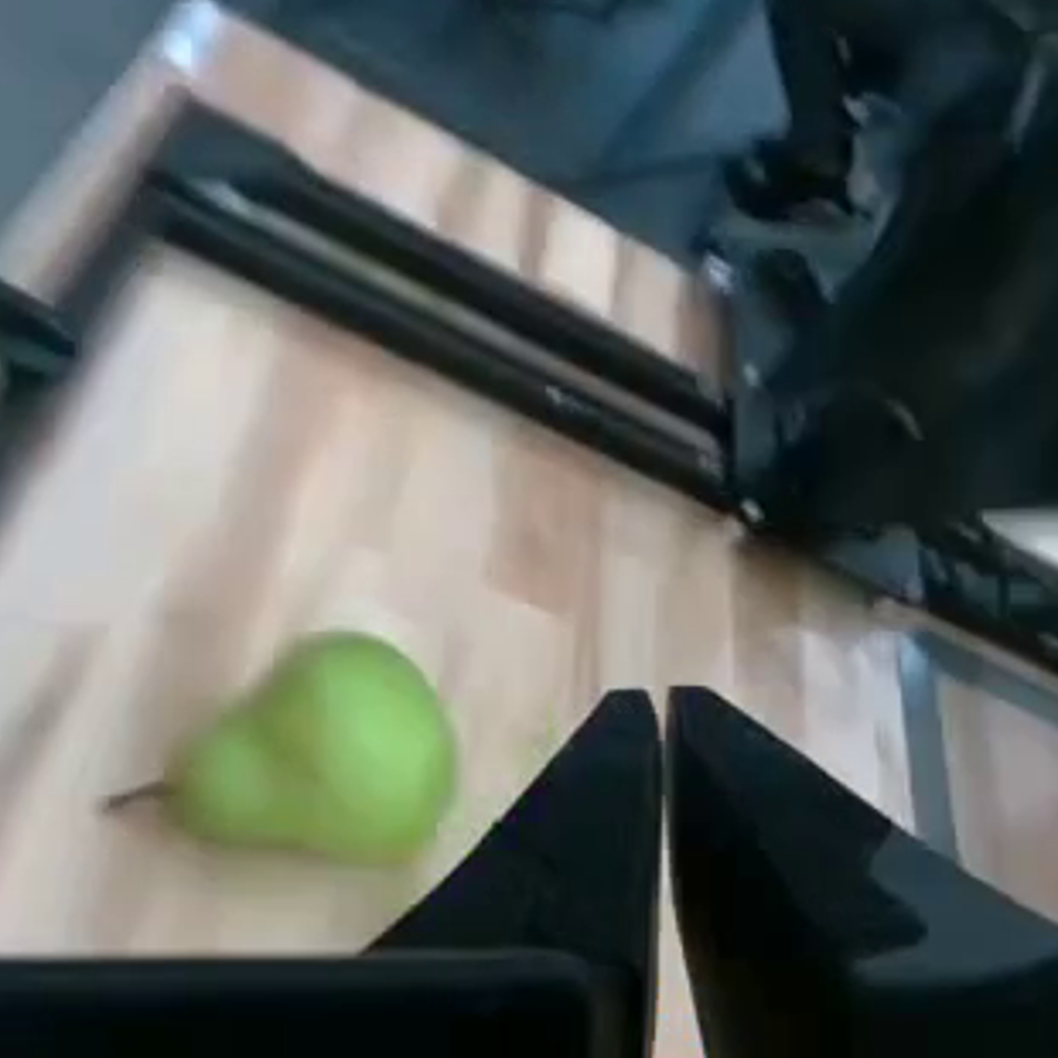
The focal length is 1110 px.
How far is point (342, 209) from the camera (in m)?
0.54
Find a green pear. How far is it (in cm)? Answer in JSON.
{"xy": [315, 773], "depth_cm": 33.5}
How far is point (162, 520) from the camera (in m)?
0.41
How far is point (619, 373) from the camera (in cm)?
58.5
